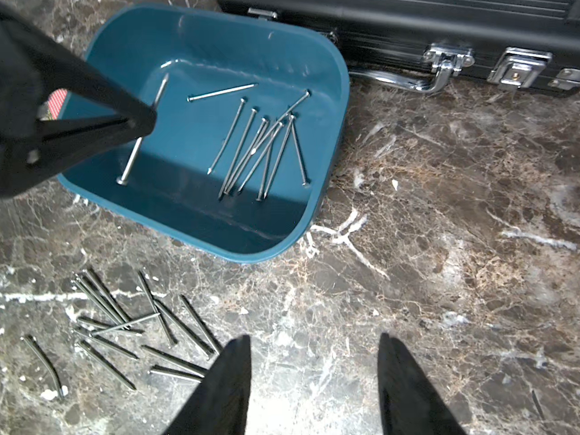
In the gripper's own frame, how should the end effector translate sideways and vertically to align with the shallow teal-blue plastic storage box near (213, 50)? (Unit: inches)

It's 4 inches left and 2 inches up.

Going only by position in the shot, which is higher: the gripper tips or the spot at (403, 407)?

In the shot, the gripper tips appear higher than the spot at (403, 407).

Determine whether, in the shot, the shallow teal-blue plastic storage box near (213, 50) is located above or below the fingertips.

In the shot, the shallow teal-blue plastic storage box near (213, 50) is above the fingertips.

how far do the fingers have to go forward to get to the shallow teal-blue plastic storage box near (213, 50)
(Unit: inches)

10 inches more.

